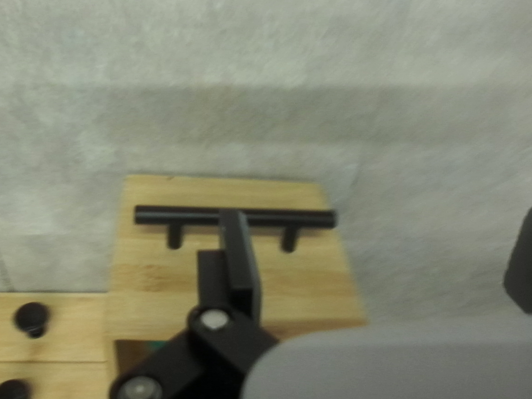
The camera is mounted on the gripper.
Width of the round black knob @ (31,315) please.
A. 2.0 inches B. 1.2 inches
B. 1.2 inches

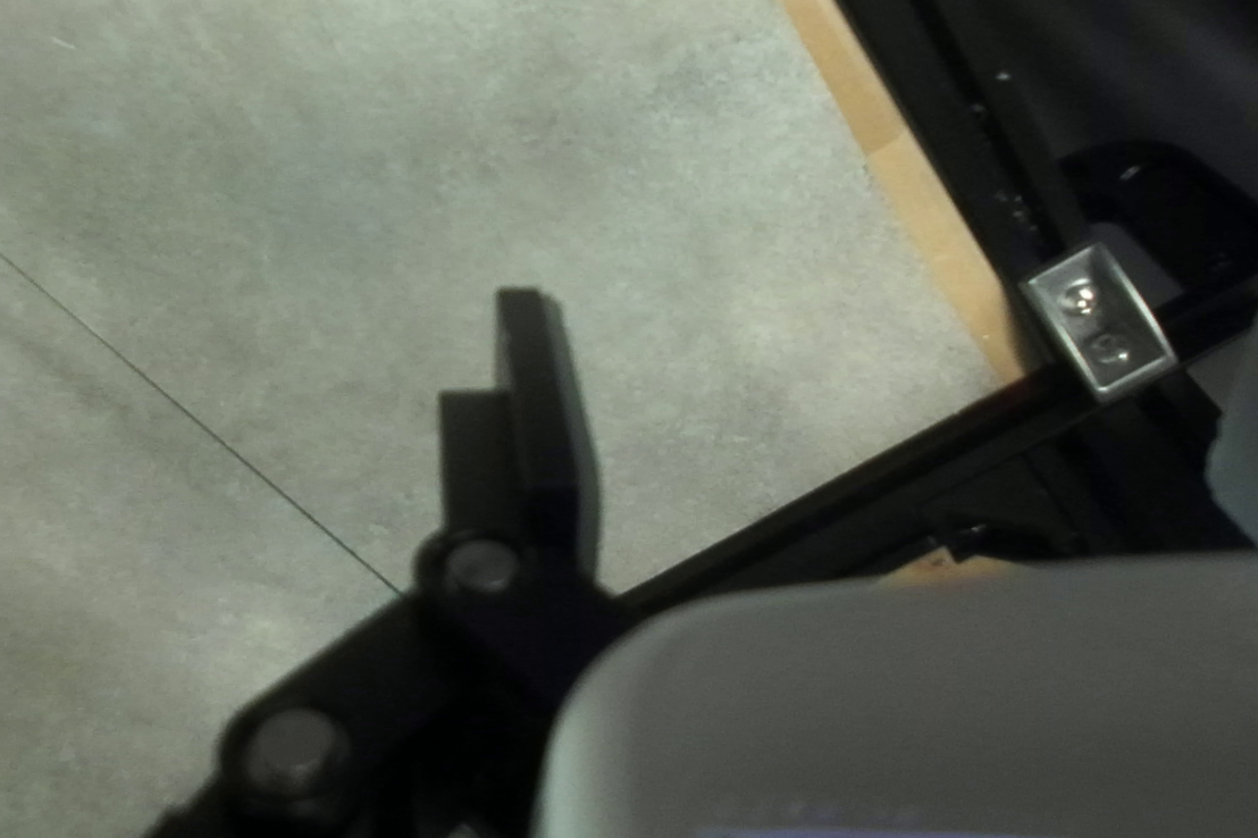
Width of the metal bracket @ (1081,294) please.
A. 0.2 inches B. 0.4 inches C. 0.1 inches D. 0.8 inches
D. 0.8 inches

